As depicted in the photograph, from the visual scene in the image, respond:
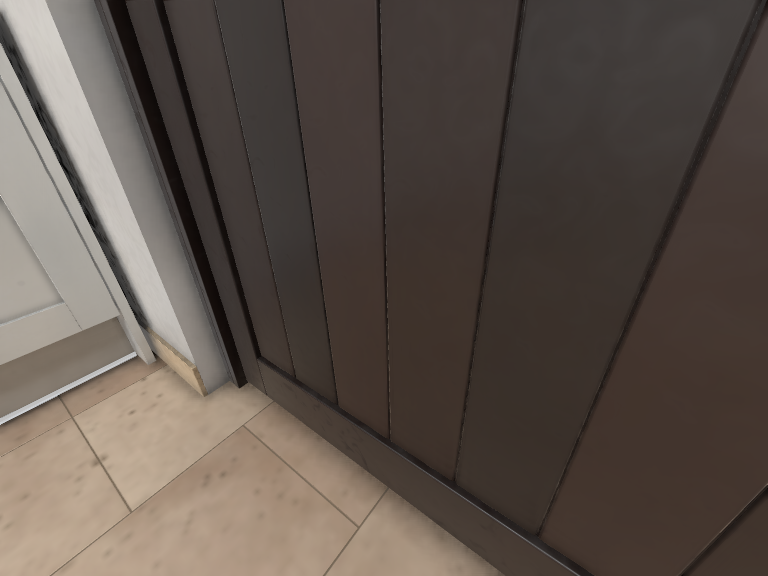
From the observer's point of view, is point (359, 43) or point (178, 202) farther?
point (178, 202)

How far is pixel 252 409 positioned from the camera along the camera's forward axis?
0.709m

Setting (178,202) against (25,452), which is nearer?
(178,202)

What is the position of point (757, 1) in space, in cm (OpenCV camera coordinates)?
(16.2, -12.4, 14.8)

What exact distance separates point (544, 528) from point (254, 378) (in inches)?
22.56

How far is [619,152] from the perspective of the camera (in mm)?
198

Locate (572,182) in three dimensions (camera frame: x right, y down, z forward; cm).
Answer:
(12.1, -6.8, 21.9)

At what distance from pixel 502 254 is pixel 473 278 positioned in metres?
0.036

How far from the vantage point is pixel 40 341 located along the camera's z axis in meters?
0.655

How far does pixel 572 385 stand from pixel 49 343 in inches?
35.33

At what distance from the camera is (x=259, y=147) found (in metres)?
0.399

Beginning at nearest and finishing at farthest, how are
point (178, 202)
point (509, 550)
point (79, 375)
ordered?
point (509, 550), point (178, 202), point (79, 375)

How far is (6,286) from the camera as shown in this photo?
60.2 cm

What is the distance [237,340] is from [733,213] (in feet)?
2.340

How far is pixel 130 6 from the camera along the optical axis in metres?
0.420

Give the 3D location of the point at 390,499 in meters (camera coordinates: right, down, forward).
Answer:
(0.010, 0.340, 0.548)

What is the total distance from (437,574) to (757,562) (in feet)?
1.142

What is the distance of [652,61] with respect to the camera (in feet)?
0.573

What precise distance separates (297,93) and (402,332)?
26.5cm

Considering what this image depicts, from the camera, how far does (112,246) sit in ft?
2.323

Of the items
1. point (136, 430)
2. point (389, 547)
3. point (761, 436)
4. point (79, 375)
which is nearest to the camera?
point (761, 436)

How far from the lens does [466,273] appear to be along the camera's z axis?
0.978 ft

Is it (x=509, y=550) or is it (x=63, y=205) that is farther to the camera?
(x=63, y=205)
